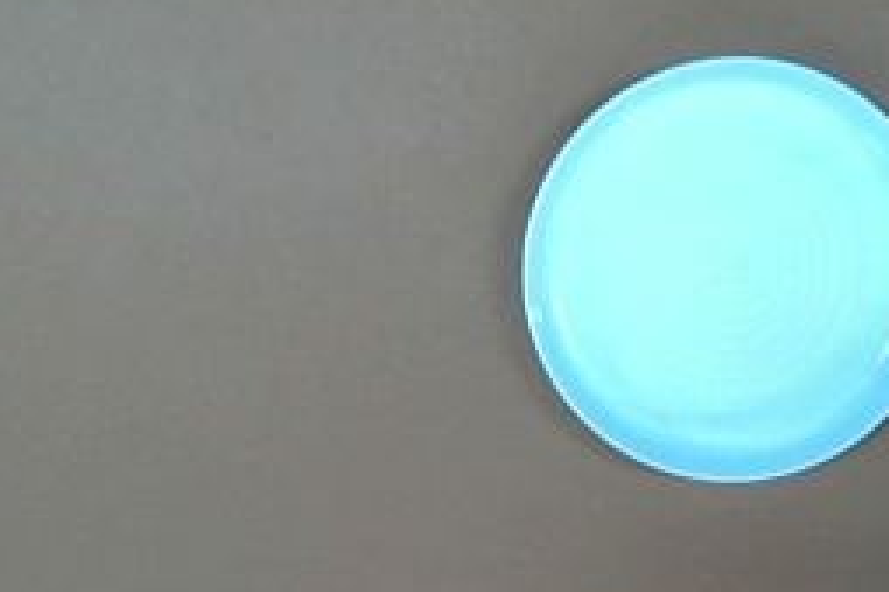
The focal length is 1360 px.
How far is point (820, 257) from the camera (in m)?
0.604
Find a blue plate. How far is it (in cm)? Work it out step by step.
Position in the image: (740, 257)
Endpoints: (585, 421), (887, 119)
Span in pixels = √((887 - 585)² + (421 - 119)²) = 427 px
True span ≈ 18.7 cm
Distance = focal length · true span / span in pixels = 1360 · 18.7 / 427 = 59.6 cm
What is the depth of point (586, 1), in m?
0.600
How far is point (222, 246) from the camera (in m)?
0.626
